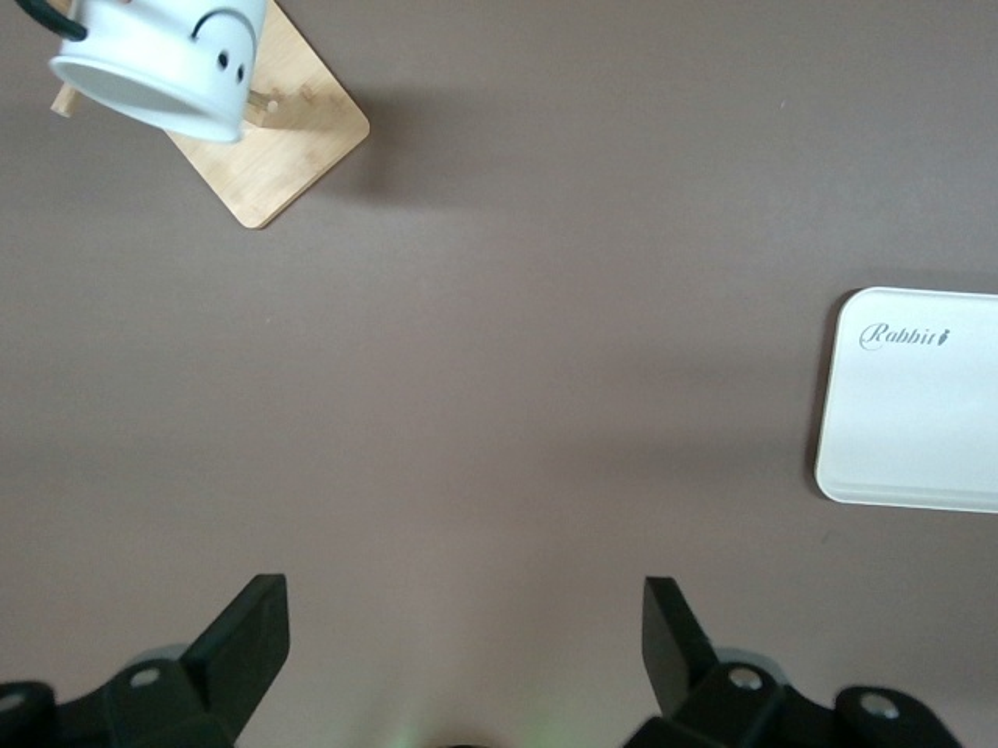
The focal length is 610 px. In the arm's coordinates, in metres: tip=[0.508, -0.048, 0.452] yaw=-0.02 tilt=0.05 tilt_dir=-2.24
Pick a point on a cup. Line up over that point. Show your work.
Cup: pixel (167, 63)
Where the gripper would land: (507, 384)
Gap right in the image ≈ -0.162 m
Gap up in the image ≈ 0.209 m
Image right, in the arm's axes = (cos(yaw), sin(yaw)) = (cos(-0.02), sin(-0.02)) = (1.000, -0.020)
Image up, in the arm's axes = (-sin(yaw), cos(yaw)) = (0.020, 1.000)
Move = gap right · image right + gap up · image up = -0.162 · (1.000, -0.020) + 0.209 · (0.020, 1.000) = (-0.158, 0.212) m
Target = tip + move = (0.508, -0.048) + (-0.158, 0.212) = (0.350, 0.164) m
Length of the move = √((-0.158)² + 0.212²) = 0.264 m
Lined up already (within 0.02 m)? 0.264 ≥ 0.02, so no
